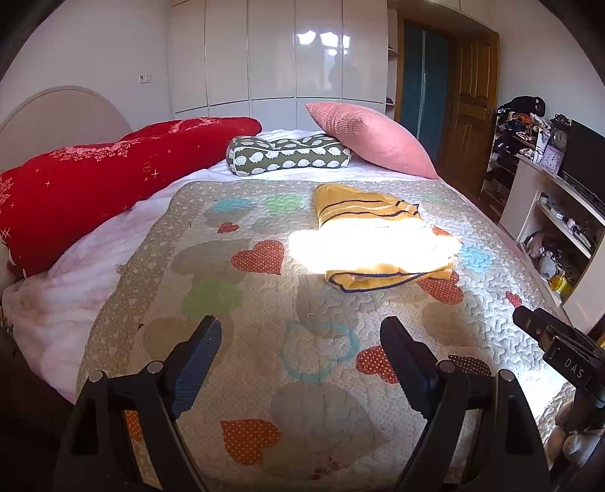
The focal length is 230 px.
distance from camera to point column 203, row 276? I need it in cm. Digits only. 34.8
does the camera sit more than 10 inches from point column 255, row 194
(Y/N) Y
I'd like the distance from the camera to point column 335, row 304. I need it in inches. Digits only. 12.0
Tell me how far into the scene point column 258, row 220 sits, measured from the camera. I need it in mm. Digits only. 480
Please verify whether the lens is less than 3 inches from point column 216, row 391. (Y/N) N
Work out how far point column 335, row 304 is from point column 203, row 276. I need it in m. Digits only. 0.210
